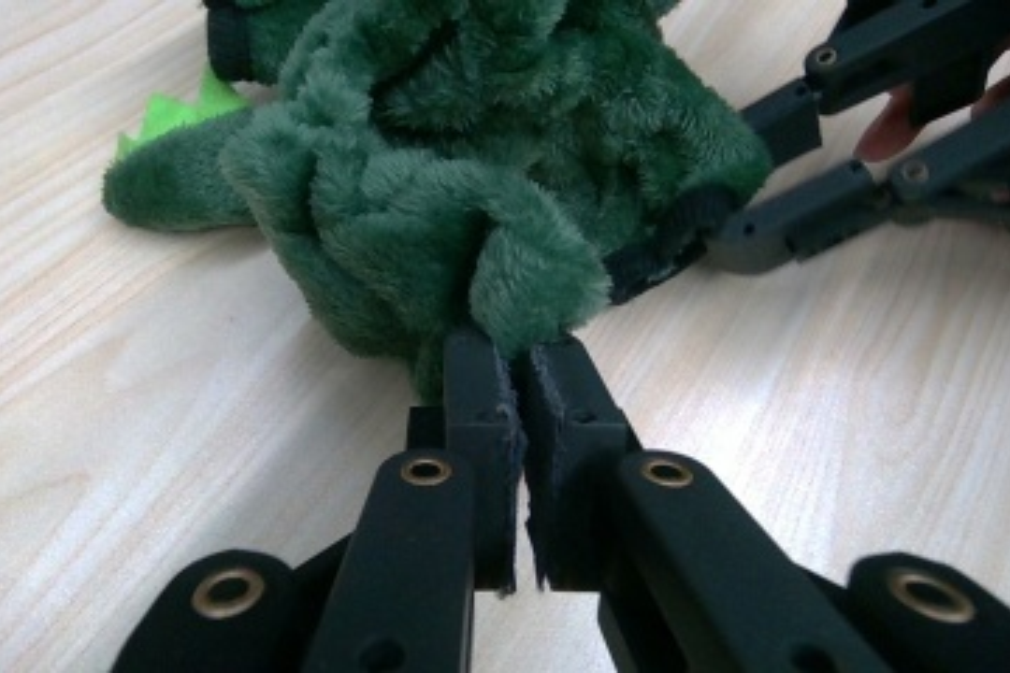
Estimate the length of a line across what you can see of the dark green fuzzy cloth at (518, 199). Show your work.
True size: about 17.7 cm
Opposite edges: (105, 199), (747, 199)
Apparent size = 747 - 105 = 642 px
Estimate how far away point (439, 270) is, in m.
0.105
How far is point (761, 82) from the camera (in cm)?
23.8
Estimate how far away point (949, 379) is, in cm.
18.8
